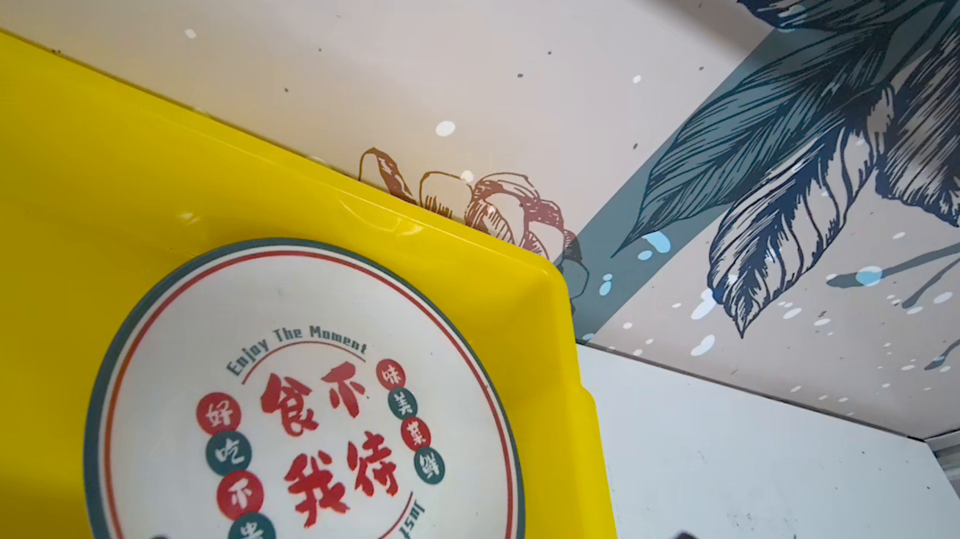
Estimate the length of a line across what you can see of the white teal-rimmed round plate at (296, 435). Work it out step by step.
True size ≈ 19.2 cm
Edges: (85, 482), (520, 482)
Size in pixels = 520 − 85 = 435 px
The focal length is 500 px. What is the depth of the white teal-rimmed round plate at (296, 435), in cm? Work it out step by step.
Depth = focal length × true size / size in pixels = 500 × 19.2 / 435 = 22.1 cm
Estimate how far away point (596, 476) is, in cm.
23.5
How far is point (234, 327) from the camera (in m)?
0.235
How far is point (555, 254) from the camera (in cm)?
37.7
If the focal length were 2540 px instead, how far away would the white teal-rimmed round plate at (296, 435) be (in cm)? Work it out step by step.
Depth = focal length × true size / size in pixels = 2540 × 19.2 / 435 = 112.1 cm
